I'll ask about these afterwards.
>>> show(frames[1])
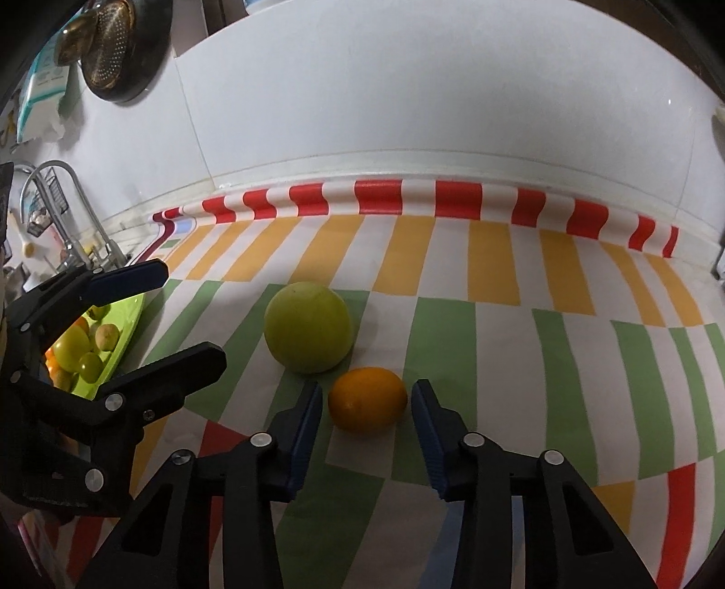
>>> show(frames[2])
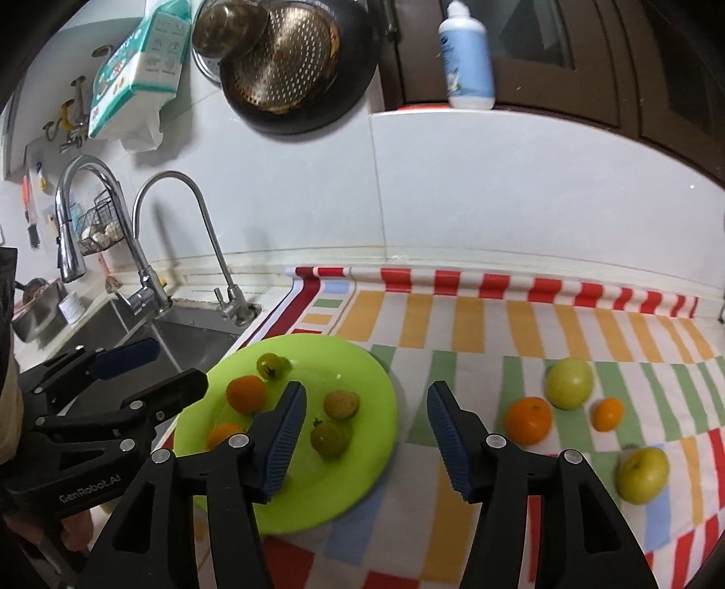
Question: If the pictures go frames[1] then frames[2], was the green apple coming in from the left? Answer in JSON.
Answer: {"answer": "yes"}

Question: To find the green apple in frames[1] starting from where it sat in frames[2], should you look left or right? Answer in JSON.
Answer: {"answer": "left"}

